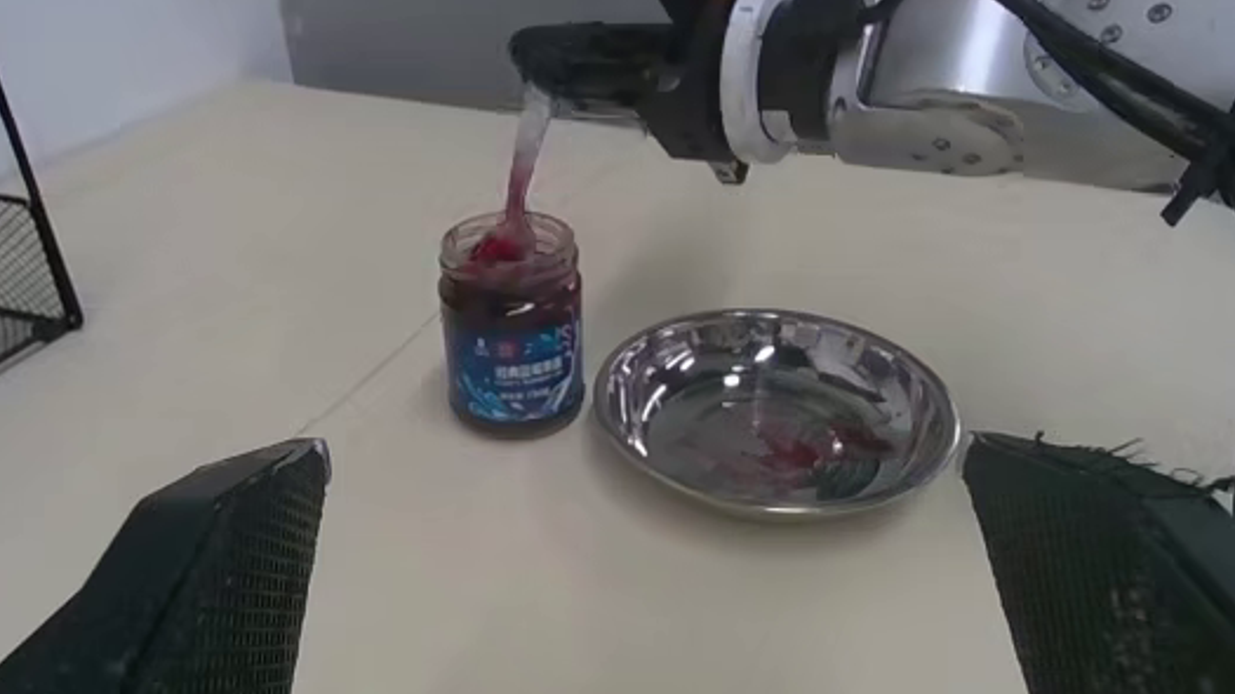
Q1. Determine whether the jam at (511, 311) is narrower than 7.3 centimeters. Yes or no?
A1. Yes.

Q2. How far off is the jam at (511, 311) from whoever took this picture?
A2. 34.3 centimeters.

